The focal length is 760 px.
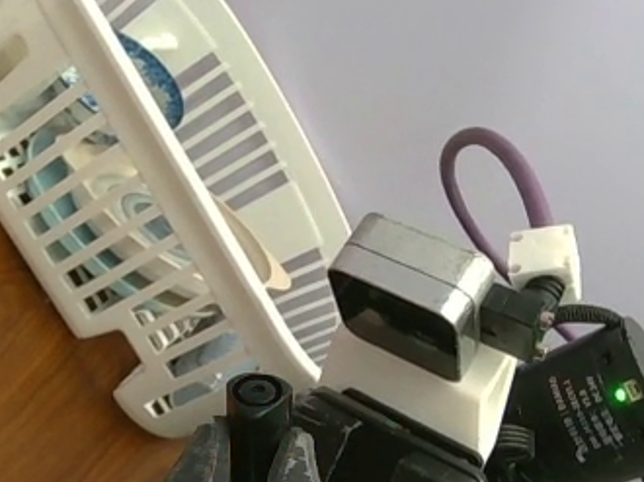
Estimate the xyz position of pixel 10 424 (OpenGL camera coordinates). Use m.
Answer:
(-0.193, -0.113, -0.454)

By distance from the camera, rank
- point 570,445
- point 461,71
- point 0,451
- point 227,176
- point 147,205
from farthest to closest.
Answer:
point 227,176 → point 461,71 → point 147,205 → point 0,451 → point 570,445

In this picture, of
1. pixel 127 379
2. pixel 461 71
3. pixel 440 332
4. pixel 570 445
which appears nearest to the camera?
pixel 440 332

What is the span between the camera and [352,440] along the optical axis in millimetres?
221

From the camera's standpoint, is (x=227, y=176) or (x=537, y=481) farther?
(x=227, y=176)

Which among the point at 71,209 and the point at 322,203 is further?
the point at 322,203

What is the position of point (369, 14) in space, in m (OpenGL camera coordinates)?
(0.044, 0.211, -0.742)

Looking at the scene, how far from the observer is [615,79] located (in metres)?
0.699

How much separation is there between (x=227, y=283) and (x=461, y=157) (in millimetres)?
347

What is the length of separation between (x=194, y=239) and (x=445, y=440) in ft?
0.951

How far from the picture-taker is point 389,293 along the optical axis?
0.206 metres

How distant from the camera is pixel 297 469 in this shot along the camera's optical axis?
114mm

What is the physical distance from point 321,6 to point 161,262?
35.6 centimetres

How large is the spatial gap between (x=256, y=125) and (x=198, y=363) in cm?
31.1

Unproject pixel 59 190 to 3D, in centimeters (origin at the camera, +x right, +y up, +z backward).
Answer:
(-17.4, 3.3, -50.4)

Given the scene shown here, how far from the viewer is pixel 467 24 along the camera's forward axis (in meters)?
0.721

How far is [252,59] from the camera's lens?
2.451 feet

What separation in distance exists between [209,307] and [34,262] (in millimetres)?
129

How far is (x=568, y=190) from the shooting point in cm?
72.9

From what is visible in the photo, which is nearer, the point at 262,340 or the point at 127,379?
the point at 262,340

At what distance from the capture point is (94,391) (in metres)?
0.543

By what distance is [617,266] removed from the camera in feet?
2.404

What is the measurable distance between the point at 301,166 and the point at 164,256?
0.943 feet
